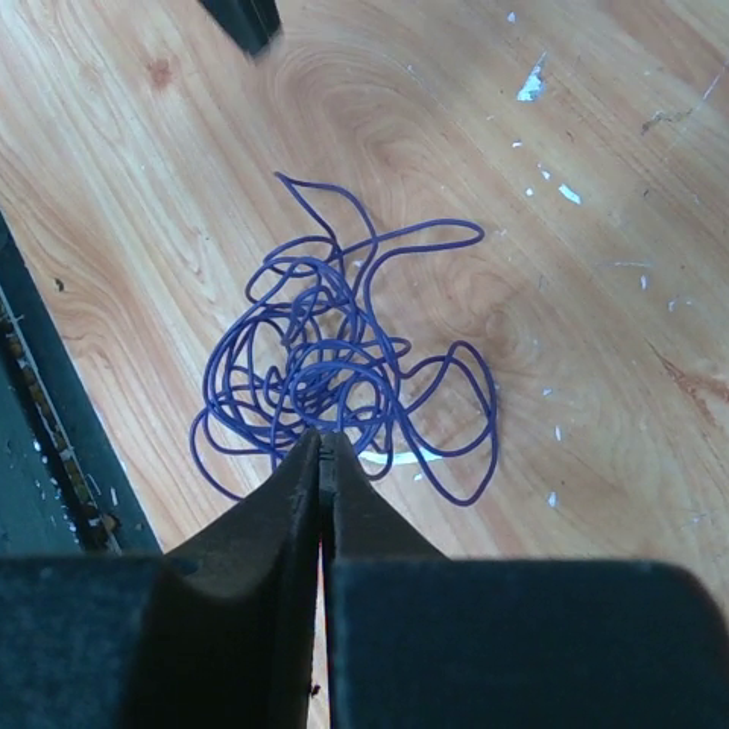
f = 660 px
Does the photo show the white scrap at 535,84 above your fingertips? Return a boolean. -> True.
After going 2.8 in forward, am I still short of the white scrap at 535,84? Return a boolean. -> true
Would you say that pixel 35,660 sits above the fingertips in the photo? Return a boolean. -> False.
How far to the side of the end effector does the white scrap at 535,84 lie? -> I'd say 2.7 in to the right.
